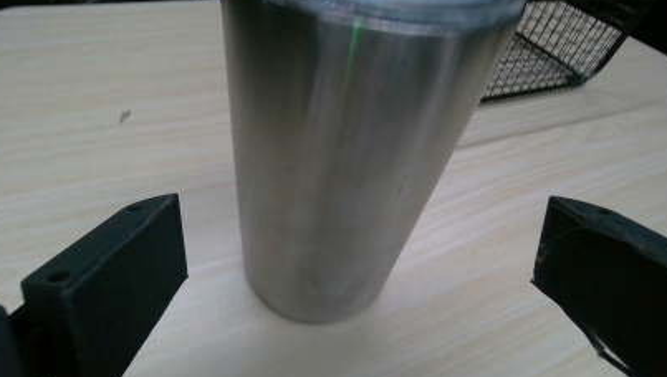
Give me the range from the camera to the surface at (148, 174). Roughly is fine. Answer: 25 cm from the camera.
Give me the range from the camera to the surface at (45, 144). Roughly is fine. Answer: 26 cm from the camera.
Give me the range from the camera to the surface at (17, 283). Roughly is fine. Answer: 19 cm from the camera.
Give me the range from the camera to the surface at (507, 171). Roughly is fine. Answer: 30 cm from the camera.
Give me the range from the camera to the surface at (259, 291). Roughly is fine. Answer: 19 cm from the camera.
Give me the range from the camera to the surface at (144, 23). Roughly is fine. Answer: 39 cm from the camera.
